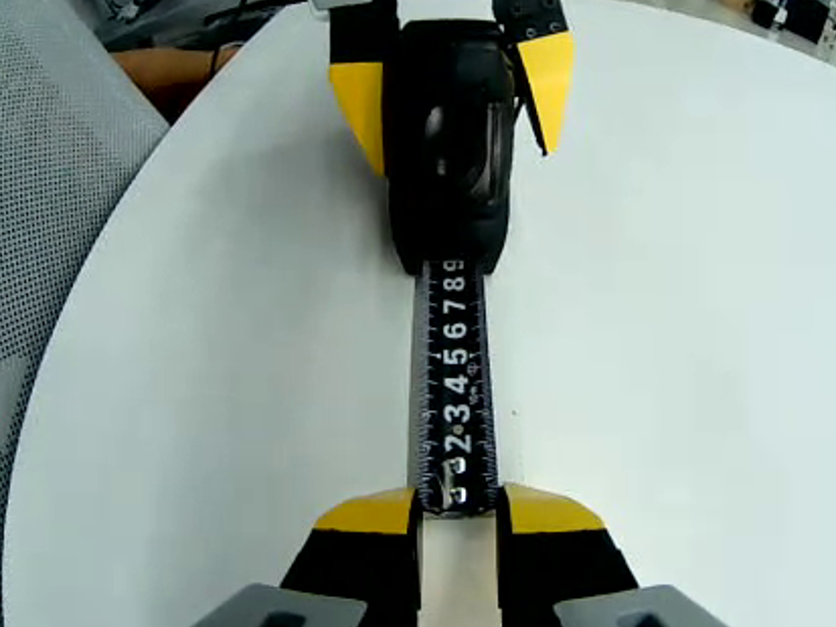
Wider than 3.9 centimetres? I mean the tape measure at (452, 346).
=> No.
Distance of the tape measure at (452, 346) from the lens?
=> Approximately 14.2 centimetres.
